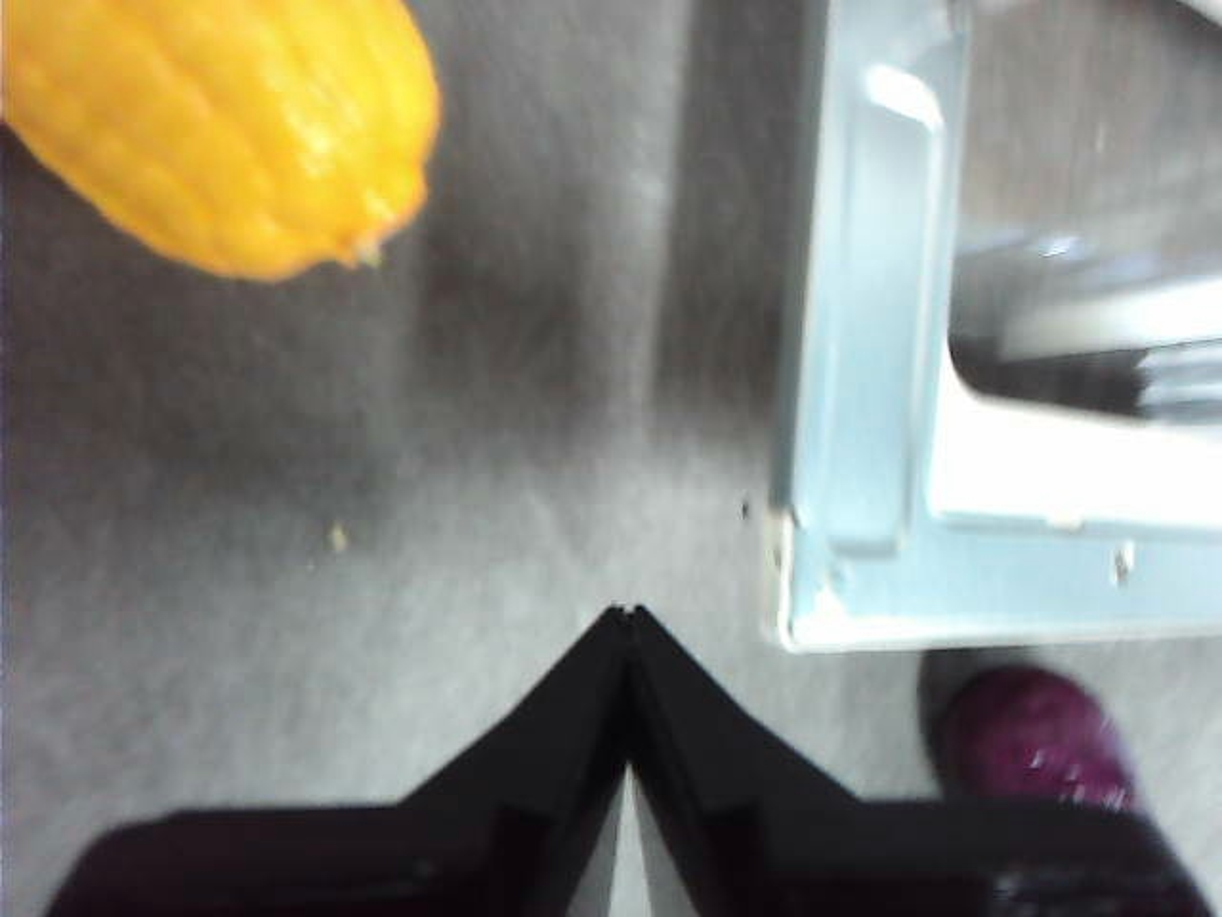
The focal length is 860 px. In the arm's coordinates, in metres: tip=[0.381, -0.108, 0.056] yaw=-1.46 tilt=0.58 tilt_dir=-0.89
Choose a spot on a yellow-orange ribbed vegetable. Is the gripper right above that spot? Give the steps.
Yellow-orange ribbed vegetable: pixel (230, 127)
Where the gripper would land: (506, 602)
Error right in the image ≈ -0.050 m
Error up in the image ≈ 0.070 m
Image right, in the arm's axes = (cos(yaw), sin(yaw)) = (cos(-1.46), sin(-1.46)) = (0.111, -0.994)
Image up, in the arm's axes = (-sin(yaw), cos(yaw)) = (0.994, 0.111)
Move = error right · image right + error up · image up = -0.050 · (0.111, -0.994) + 0.070 · (0.994, 0.111) = (0.064, 0.057) m
Target = tip + move = (0.381, -0.108) + (0.064, 0.057) = (0.445, -0.051) m
Length of the move = √(0.064² + 0.057²) = 0.086 m
Lined up (within 0.02 m)? 0.086 ≥ 0.02, so no
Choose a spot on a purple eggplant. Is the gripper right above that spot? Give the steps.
Purple eggplant: pixel (1041, 736)
Where the gripper would land: (506, 602)
Error right in the image ≈ 0.114 m
Error up in the image ≈ -0.038 m
Image right, in the arm's axes = (cos(yaw), sin(yaw)) = (cos(-1.46), sin(-1.46)) = (0.111, -0.994)
Image up, in the arm's axes = (-sin(yaw), cos(yaw)) = (0.994, 0.111)
Move = error right · image right + error up · image up = 0.114 · (0.111, -0.994) + (-0.038) · (0.994, 0.111) = (-0.025, -0.118) m
Target = tip + move = (0.381, -0.108) + (-0.025, -0.118) = (0.356, -0.226) m
Length of the move = √((-0.025)² + (-0.118)²) = 0.121 m
Lined up (within 0.02 m)? 0.121 ≥ 0.02, so no
